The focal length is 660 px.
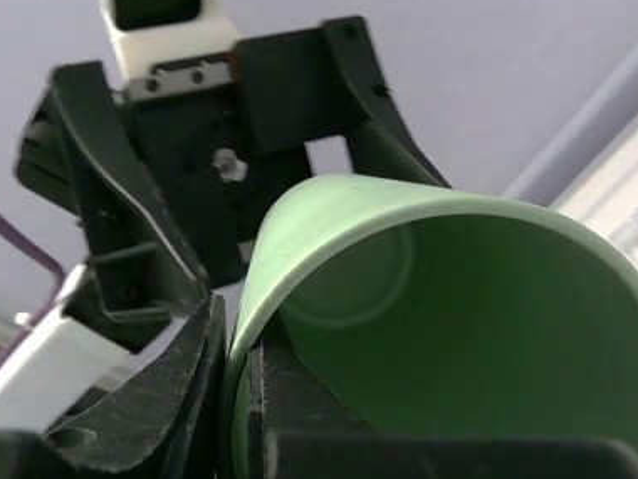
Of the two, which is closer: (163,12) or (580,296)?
(580,296)

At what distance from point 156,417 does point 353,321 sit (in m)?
0.15

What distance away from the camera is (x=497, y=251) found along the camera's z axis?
176 mm

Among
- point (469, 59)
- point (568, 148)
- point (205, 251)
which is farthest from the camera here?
point (568, 148)

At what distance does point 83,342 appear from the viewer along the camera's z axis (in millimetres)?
406

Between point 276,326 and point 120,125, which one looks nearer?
point 276,326

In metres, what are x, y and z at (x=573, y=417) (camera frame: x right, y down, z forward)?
(0.056, 0.039, 0.151)

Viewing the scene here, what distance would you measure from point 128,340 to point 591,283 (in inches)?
12.58

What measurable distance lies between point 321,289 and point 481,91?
50.3 centimetres

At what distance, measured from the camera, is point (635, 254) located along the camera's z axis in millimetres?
586

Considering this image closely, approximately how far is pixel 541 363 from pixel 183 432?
4.43 inches

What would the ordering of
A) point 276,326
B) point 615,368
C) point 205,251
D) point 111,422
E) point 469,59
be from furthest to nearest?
point 469,59 → point 205,251 → point 615,368 → point 276,326 → point 111,422

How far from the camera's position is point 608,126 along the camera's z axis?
69.2cm

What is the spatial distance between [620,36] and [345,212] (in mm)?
618

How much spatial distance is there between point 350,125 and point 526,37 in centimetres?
42.9

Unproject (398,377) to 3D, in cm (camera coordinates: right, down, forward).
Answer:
(2.3, 4.0, 19.7)

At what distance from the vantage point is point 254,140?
28.1cm

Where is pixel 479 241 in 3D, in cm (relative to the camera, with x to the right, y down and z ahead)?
(4.4, 0.0, 18.5)

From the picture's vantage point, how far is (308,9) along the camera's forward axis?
24.40 inches

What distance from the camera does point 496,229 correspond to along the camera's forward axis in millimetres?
175

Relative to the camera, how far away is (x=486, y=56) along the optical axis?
0.65m

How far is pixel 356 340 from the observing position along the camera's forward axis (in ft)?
0.71

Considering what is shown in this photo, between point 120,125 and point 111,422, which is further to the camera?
point 120,125
